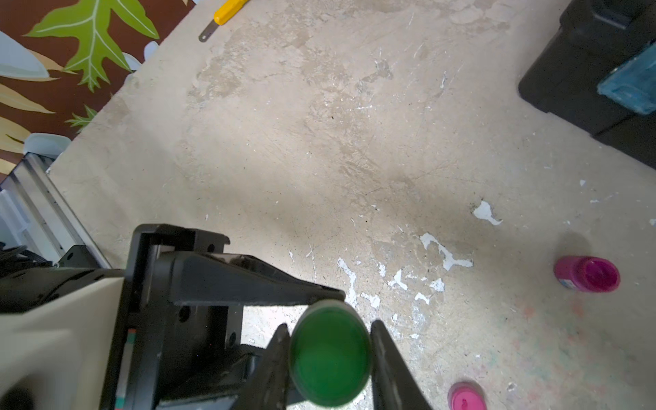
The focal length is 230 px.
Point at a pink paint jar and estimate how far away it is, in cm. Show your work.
Position in the image: (586, 274)
Opposite edges: (586, 291), (587, 256)
Size in pixels = √((587 − 586)² + (291 − 256)²) = 35 px
Real size ≈ 3.2 cm
Distance = focal length × real size / size in pixels = 230 × 3.2 / 35 = 21.0 cm
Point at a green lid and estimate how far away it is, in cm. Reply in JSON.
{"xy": [331, 345], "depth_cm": 8.8}
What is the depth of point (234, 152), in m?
0.341
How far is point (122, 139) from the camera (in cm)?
37.7
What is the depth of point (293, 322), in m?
0.282
